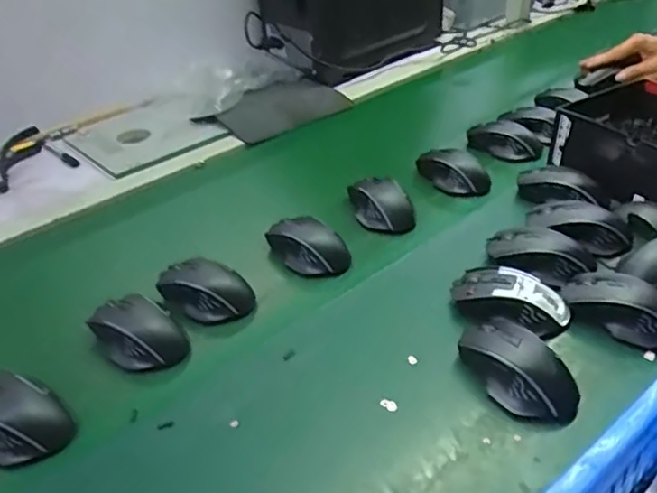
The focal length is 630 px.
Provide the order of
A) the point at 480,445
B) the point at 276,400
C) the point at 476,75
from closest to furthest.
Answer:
the point at 480,445, the point at 276,400, the point at 476,75

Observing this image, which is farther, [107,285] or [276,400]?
[107,285]

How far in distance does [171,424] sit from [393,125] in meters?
0.77

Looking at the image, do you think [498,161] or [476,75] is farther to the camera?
[476,75]

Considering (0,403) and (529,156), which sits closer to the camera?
(0,403)

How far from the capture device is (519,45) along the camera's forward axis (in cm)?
134.9

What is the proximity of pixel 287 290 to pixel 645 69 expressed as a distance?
2.634 ft

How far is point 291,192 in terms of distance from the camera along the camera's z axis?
107.0cm

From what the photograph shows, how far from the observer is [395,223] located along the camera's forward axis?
31.78 inches

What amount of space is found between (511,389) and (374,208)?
33.3cm

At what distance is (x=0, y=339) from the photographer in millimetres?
818

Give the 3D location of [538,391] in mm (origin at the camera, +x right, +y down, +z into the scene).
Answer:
(183, 127, 549)

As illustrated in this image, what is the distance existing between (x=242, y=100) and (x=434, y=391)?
2.144ft

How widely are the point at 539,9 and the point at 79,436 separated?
1.40 metres

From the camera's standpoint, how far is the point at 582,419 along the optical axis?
1.790ft

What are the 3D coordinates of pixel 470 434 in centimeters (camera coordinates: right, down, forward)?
(11.9, 15.8, 52.6)

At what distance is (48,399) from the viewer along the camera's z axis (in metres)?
0.57

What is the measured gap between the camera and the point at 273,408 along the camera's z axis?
587mm

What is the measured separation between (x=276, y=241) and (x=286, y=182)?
1.010 feet

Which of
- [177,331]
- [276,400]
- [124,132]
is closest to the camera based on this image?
[276,400]

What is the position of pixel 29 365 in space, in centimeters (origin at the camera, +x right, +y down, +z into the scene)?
(-40.1, 15.9, 84.1)

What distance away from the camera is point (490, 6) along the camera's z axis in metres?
1.41

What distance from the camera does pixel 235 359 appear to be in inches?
24.76
